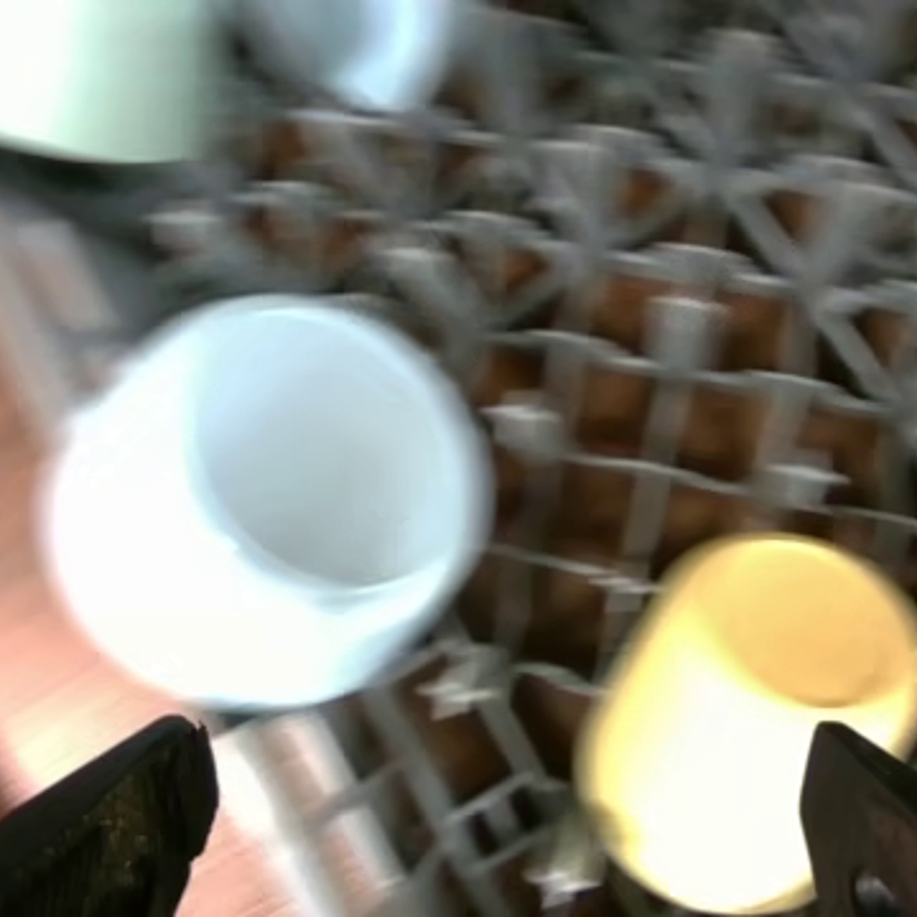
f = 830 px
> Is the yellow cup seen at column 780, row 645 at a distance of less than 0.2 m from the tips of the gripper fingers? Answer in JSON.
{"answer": true}
